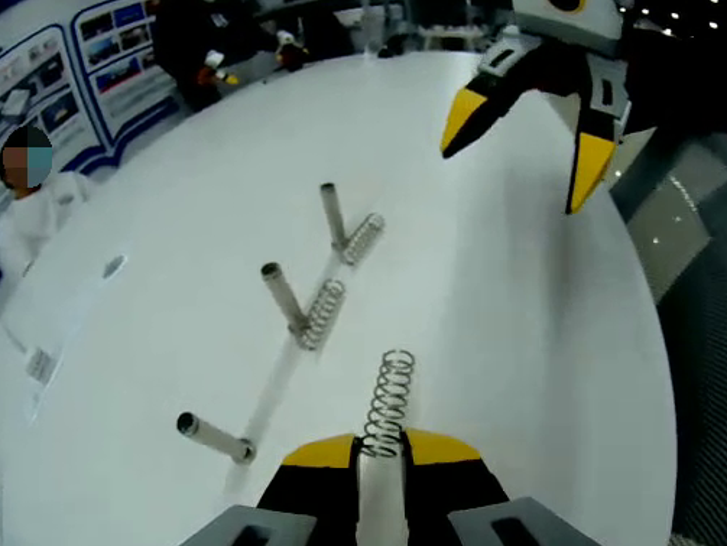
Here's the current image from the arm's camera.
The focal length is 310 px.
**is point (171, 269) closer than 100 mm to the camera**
no

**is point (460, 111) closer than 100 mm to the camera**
no

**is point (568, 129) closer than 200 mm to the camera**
no

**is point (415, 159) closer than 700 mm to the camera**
yes

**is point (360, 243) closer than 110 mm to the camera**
no

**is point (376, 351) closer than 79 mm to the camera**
no

